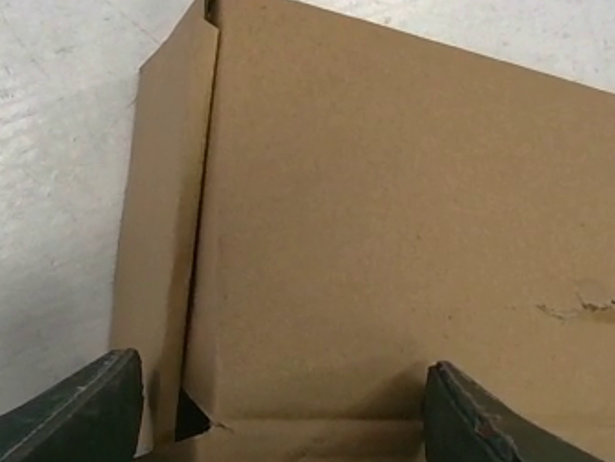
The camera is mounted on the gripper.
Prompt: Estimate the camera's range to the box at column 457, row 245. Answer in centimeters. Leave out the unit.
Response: 16.5

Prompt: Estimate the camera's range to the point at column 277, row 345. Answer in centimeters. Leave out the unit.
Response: 14.1

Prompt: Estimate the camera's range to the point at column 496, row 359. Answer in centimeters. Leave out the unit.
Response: 16.3

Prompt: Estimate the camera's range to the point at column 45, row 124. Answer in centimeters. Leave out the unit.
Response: 18.4

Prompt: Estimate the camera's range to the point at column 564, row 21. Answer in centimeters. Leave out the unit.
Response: 26.2

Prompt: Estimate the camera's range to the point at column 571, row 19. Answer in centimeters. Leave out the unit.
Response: 26.3

